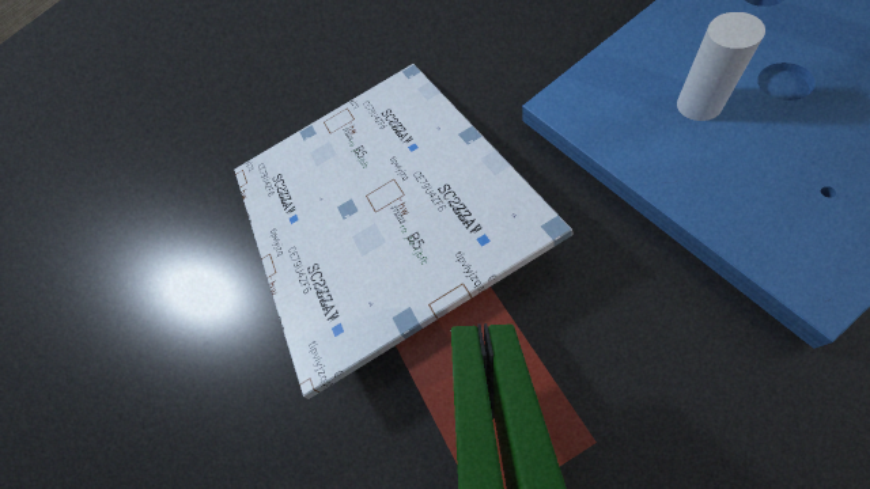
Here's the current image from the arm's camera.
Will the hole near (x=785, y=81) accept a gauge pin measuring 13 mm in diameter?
yes
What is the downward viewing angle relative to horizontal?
approx. 63 deg
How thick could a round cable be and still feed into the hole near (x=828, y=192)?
approx. 5 mm
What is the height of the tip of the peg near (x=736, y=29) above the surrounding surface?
approx. 37 mm
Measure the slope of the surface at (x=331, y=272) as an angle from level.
approx. 9 deg
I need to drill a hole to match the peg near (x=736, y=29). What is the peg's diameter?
approx. 17 mm
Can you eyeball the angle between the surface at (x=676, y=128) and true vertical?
approx. 90 deg
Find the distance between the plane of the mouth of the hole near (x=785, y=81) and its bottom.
approx. 4 mm
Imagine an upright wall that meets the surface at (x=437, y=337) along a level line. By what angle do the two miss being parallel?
approx. 90 deg
